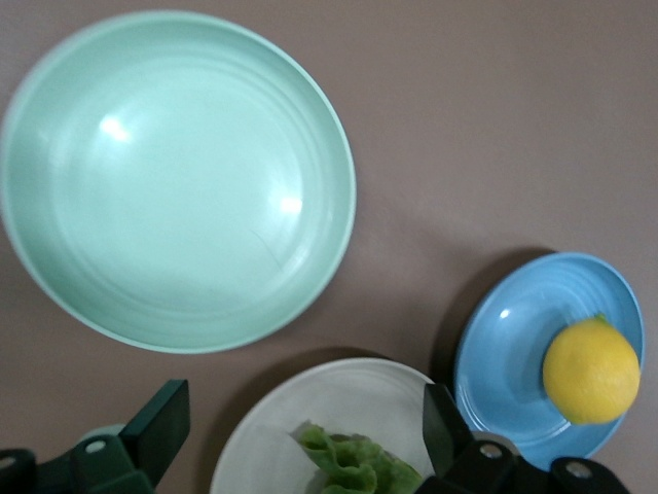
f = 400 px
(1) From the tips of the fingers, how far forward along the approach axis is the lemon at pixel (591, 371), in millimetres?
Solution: 141 millimetres from the fingertips.
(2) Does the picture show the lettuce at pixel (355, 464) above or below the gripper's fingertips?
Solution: In the picture, the lettuce at pixel (355, 464) is below the gripper's fingertips.
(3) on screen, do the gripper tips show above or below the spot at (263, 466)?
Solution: In the picture, the gripper tips are above the spot at (263, 466).
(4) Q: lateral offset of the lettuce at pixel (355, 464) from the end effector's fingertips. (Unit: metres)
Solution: 0.027 metres to the right, approximately.
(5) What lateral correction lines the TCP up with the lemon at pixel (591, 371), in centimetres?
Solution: About 21.2 centimetres to the right.
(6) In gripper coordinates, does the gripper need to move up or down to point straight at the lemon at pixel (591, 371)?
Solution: It's down.
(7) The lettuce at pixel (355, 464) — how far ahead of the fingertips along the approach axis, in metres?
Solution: Roughly 0.117 metres ahead of the tips.
